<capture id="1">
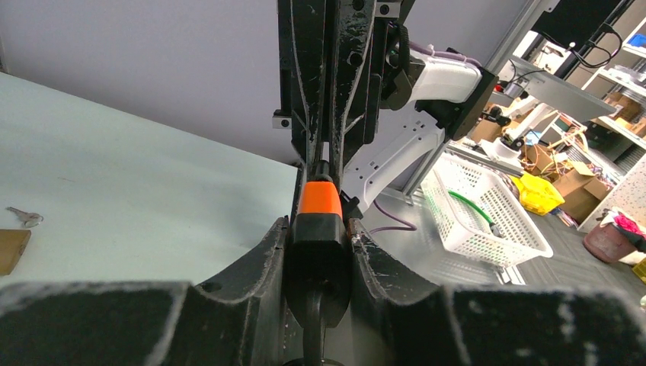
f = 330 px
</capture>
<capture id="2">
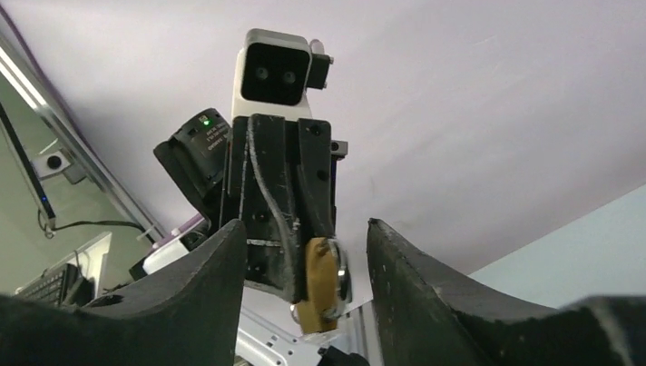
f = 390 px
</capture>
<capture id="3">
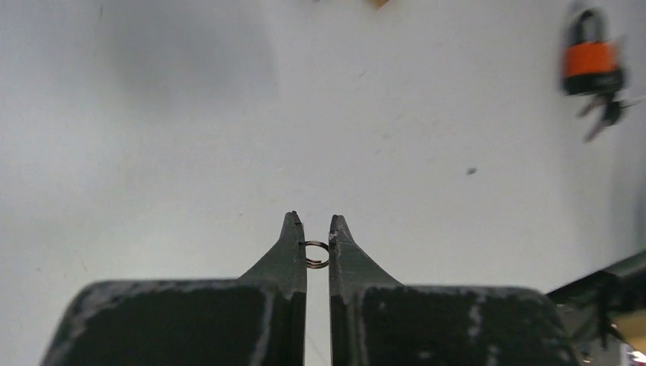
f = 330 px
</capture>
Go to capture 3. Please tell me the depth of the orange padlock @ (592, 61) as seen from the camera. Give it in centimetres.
27.6
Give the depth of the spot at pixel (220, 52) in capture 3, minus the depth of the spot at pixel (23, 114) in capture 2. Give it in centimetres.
-49.9
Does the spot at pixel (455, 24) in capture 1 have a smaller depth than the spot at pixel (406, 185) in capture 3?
no
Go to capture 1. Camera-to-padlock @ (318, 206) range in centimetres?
12.8
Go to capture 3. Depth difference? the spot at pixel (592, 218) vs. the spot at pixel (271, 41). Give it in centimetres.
14.4
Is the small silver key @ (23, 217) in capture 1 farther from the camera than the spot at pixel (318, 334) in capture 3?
yes
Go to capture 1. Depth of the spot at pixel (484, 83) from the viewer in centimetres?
48.7
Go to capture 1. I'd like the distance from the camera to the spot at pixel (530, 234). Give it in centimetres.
80.0
